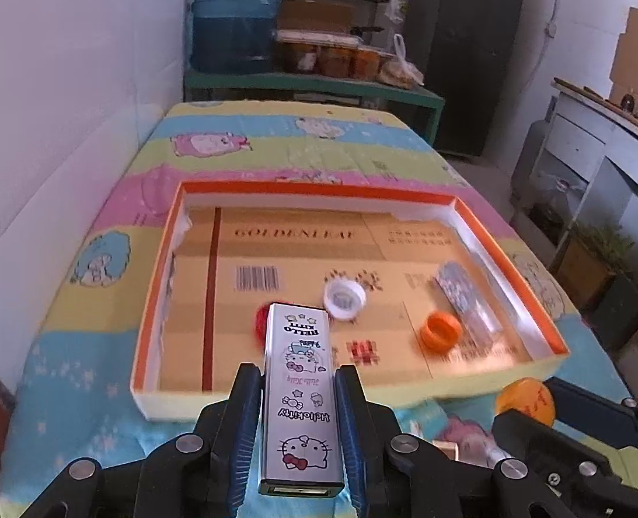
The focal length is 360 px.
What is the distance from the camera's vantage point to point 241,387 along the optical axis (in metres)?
0.10

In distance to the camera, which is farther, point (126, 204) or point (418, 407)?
point (126, 204)

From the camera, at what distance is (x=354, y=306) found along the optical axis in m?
0.26

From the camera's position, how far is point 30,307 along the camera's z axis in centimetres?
20.1

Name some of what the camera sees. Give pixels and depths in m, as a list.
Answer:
- slim white Hello Kitty case [299,400]: 0.112 m
- orange-rimmed box [482,238]: 0.348 m

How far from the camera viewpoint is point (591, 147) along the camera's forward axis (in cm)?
106.1

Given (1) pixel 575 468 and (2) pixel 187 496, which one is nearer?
(2) pixel 187 496

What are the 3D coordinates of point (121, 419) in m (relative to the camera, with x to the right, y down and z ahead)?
(-0.115, 0.093, 0.173)

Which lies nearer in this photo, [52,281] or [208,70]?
[52,281]

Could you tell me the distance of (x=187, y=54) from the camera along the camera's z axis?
2.924 ft

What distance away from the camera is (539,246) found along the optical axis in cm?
140.3

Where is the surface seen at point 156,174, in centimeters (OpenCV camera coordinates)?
(-19.7, -10.6, 40.2)

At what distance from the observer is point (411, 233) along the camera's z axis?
374 mm

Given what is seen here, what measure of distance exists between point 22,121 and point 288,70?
976 mm

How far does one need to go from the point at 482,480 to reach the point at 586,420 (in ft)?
0.32

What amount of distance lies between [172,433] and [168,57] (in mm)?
772

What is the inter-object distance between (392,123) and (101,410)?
73.1 cm

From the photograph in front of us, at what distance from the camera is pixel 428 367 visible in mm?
239
